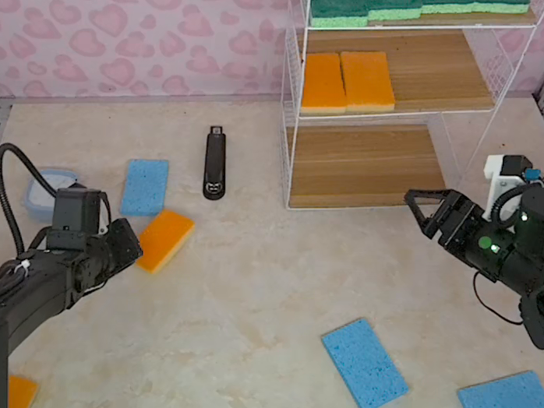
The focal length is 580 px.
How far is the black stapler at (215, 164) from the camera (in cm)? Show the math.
Opposite edges: (215, 126), (215, 202)
True size ≈ 14.9 cm
Apparent size = 202 − 126 = 76 px
Depth = focal length × true size ÷ apparent size = 580 × 14.9 ÷ 76 = 113.7 cm
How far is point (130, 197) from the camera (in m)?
1.06
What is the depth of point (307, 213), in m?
1.05
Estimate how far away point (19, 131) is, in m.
1.19
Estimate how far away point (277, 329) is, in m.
0.91
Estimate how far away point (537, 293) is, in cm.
60.2
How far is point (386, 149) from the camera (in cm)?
113.6
